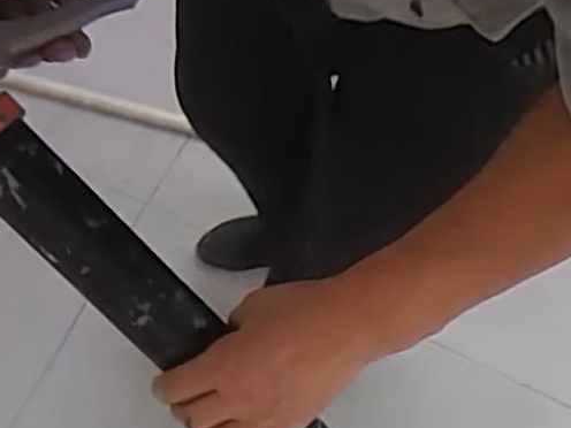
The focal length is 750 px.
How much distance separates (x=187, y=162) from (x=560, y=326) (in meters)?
0.67

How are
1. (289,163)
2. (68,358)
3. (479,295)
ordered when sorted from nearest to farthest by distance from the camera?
1. (479,295)
2. (289,163)
3. (68,358)

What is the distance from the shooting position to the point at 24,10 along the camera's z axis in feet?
1.64

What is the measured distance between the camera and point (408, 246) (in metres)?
0.42

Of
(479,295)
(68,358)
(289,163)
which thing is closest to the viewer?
(479,295)

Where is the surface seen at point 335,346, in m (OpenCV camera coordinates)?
(0.028, 0.077, 0.439)

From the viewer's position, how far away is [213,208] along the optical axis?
1.34 meters

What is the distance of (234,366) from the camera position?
437mm

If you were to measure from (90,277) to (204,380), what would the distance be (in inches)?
3.71

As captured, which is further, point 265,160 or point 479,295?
point 265,160

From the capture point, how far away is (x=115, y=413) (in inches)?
45.79

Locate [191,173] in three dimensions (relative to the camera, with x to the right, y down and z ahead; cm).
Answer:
(-17.2, -7.2, 136.5)

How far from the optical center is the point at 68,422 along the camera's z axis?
1162 millimetres

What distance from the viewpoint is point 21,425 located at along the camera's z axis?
1184mm

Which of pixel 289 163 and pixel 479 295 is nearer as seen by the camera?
pixel 479 295

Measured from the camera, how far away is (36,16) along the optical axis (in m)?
0.48

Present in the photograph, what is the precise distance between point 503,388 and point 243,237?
0.47m

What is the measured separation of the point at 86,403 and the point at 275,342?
32.87 inches

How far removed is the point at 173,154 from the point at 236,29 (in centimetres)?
44.5

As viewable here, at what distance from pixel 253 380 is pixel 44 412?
87.1 centimetres

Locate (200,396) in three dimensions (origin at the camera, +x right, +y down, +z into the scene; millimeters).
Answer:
(-52, 113, 456)

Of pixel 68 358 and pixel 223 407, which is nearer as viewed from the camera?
pixel 223 407

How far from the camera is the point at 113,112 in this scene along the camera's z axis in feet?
4.50
